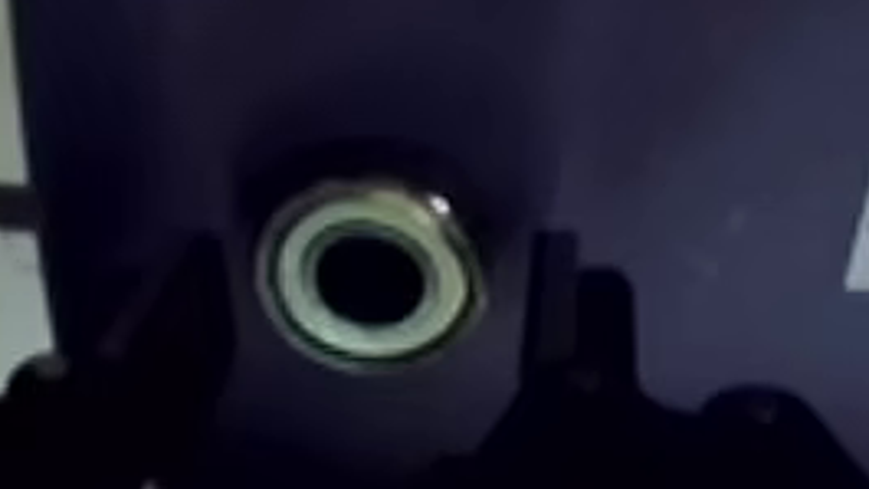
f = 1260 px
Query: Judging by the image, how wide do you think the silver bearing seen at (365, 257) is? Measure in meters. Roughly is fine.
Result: 0.03m.
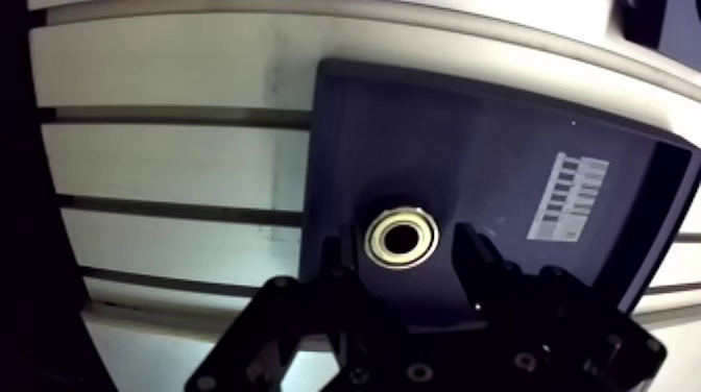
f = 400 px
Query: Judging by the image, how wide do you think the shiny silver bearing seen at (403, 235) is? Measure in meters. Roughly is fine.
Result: 0.03m.
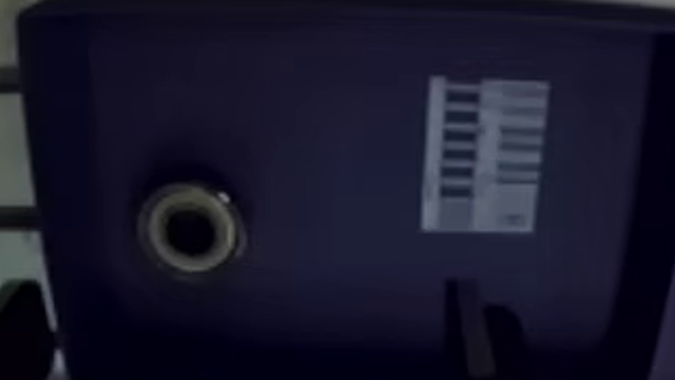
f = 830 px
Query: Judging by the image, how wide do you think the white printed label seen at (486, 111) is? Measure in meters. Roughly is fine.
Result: 0.04m.
